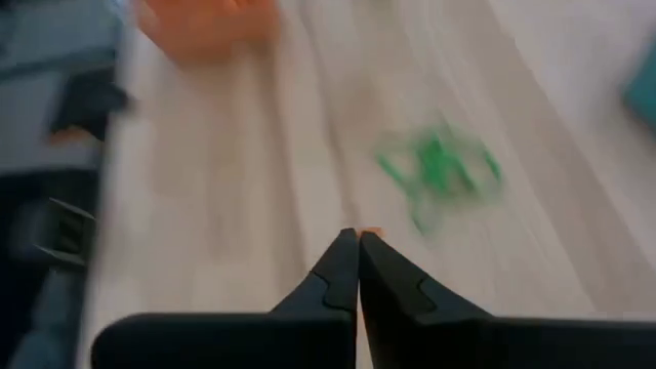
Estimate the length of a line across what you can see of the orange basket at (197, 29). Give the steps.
True size ~ 13.6 cm
Edge pixels: (142, 31), (276, 31)
Size in the image = 276 - 142 = 134 px
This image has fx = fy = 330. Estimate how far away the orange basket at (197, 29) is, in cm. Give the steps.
Distance = focal length * true size / size in the image = 330 * 13.6 / 134 = 33.5 cm
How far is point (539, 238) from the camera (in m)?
0.242
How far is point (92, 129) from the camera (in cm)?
35.8
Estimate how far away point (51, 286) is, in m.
0.277
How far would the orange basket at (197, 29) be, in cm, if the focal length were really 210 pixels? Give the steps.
Distance = focal length * true size / size in the image = 210 * 13.6 / 134 = 21.3 cm
